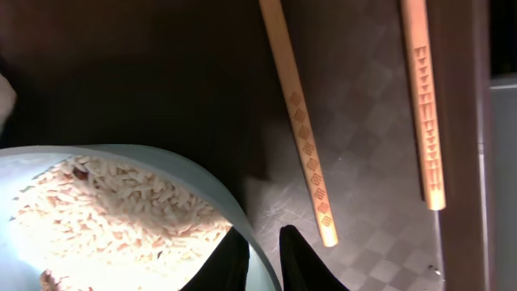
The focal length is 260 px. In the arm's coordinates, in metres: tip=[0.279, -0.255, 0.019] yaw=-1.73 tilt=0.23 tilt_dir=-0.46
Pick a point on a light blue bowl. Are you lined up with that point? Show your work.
Light blue bowl: at (191, 172)
Where the gripper would land: (254, 208)
Offset right in the picture ≈ -0.025 m
Offset up in the picture ≈ 0.021 m
Picture right, in the arm's axes = (cos(yaw), sin(yaw)) = (cos(-1.73), sin(-1.73)) = (-0.159, -0.987)
Picture up, in the arm's axes = (-sin(yaw), cos(yaw)) = (0.987, -0.159)
Move = offset right × picture right + offset up × picture up = -0.025 × (-0.159, -0.987) + 0.021 × (0.987, -0.159) = (0.025, 0.021) m
Target = tip + move = (0.279, -0.255) + (0.025, 0.021) = (0.304, -0.234) m
Distance to move = √(0.025² + 0.021²) = 0.033 m
Lined up (within 0.02 m)? 0.033 ≥ 0.02, so no
